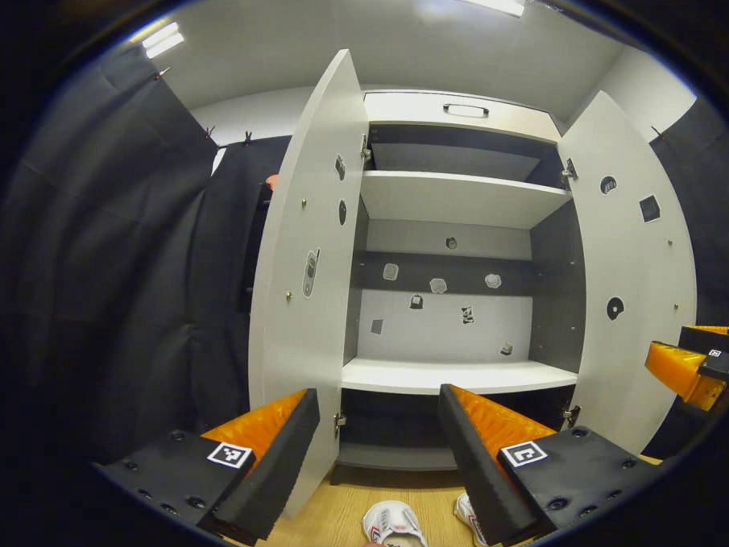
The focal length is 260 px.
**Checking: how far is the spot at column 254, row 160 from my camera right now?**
It's about 42.7 inches away.

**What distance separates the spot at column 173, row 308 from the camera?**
The camera is 29.7 inches from the spot at column 173, row 308.

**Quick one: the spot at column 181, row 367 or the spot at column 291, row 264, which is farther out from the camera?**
The spot at column 181, row 367 is more distant.

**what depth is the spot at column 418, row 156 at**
26.1 inches or so.

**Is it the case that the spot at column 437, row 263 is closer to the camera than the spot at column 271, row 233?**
Nope

